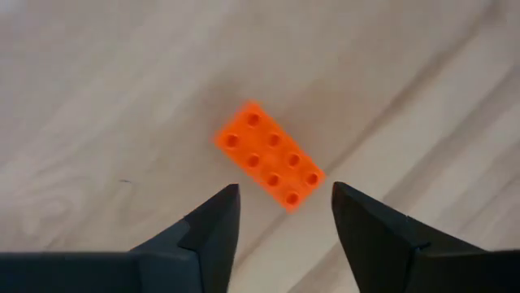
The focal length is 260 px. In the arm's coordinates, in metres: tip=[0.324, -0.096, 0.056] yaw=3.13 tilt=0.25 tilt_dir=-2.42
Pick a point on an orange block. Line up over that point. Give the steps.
Orange block: at (270, 155)
Where the gripper would land: (266, 170)
Error right in the picture: about 0.003 m
Error up in the picture: about 0.009 m
Picture right, in the arm's axes = (cos(yaw), sin(yaw)) = (cos(3.13), sin(3.13)) = (-1.000, 0.012)
Picture up, in the arm's axes = (-sin(yaw), cos(yaw)) = (-0.012, -1.000)
Move = error right * picture right + error up * picture up = 0.003 * (-1.000, 0.012) + 0.009 * (-0.012, -1.000) = (-0.003, -0.009) m
New position = tip + move = (0.324, -0.096) + (-0.003, -0.009) = (0.321, -0.105) m
Distance to move = sqrt((-0.003)^2 + (-0.009)^2) = 0.009 m
Already lined up (within 0.02 m)? 0.009 < 0.02, so yes
